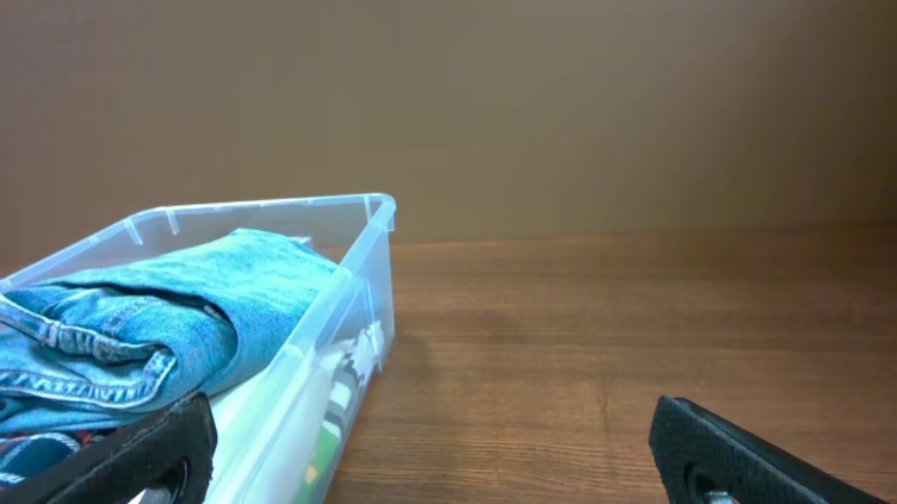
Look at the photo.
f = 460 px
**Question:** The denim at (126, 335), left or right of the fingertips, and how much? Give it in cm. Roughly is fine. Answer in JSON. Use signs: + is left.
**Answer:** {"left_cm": 15}

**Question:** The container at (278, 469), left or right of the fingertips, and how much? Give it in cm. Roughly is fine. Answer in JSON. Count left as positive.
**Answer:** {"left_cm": 8}

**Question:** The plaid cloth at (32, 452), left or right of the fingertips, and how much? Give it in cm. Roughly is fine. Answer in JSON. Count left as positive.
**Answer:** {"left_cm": 20}

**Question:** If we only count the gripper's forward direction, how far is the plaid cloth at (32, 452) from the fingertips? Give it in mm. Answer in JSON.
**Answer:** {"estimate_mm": 84}

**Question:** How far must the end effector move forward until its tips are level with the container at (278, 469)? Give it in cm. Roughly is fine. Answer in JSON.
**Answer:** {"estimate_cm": 8}

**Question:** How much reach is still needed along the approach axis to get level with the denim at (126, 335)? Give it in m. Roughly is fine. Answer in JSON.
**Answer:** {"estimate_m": 0.11}

